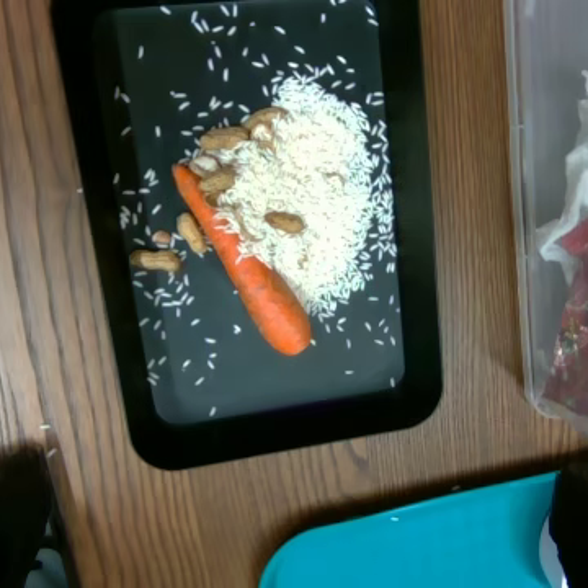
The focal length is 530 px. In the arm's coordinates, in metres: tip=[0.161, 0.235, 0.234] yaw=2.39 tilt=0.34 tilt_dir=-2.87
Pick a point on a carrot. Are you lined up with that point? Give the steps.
Carrot: at (276, 312)
Spot straight below the gripper: (230, 287)
Error right in the image ≈ 0.026 m
Error up in the image ≈ -0.013 m
Image right, in the arm's axes = (cos(yaw), sin(yaw)) = (cos(2.39), sin(2.39)) = (-0.731, 0.683)
Image up, in the arm's axes = (-sin(yaw), cos(yaw)) = (-0.683, -0.731)
Move = error right * image right + error up * image up = 0.026 * (-0.731, 0.683) + (-0.013) * (-0.683, -0.731) = (-0.010, 0.027) m
Goal = tip + move = (0.161, 0.235) + (-0.010, 0.027) = (0.151, 0.262) m
Length of the move = sqrt((-0.010)^2 + 0.027^2) = 0.029 m
Lined up (within 0.02 m)? 0.029 >= 0.02, so no
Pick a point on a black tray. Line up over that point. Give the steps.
Black tray: at (273, 402)
Spot straight below the gripper: (230, 287)
Error right in the image ≈ 0.027 m
Error up in the image ≈ -0.077 m
Image right, in the arm's axes = (cos(yaw), sin(yaw)) = (cos(2.39), sin(2.39)) = (-0.731, 0.683)
Image up, in the arm's axes = (-sin(yaw), cos(yaw)) = (-0.683, -0.731)
Move = error right * image right + error up * image up = 0.027 * (-0.731, 0.683) + (-0.077) * (-0.683, -0.731) = (0.033, 0.075) m
Goal = tip + move = (0.161, 0.235) + (0.033, 0.075) = (0.194, 0.310) m
Length of the move = sqrt(0.033^2 + 0.075^2) = 0.082 m
Lined up already (within 0.02 m)? 0.082 >= 0.02, so no
